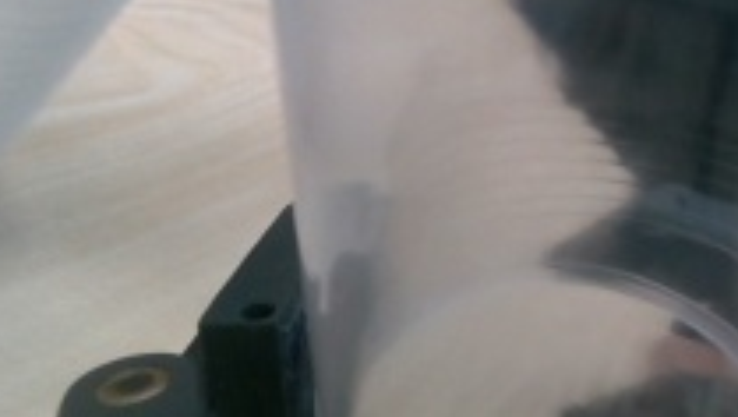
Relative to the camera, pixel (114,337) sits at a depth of 8.2 in.
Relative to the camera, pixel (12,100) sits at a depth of 6.4 in.
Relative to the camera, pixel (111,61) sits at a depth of 9.9 in.
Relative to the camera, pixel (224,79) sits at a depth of 11.0 in.
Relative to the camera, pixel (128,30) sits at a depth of 10.3 in.
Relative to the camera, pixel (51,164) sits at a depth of 8.7 in.
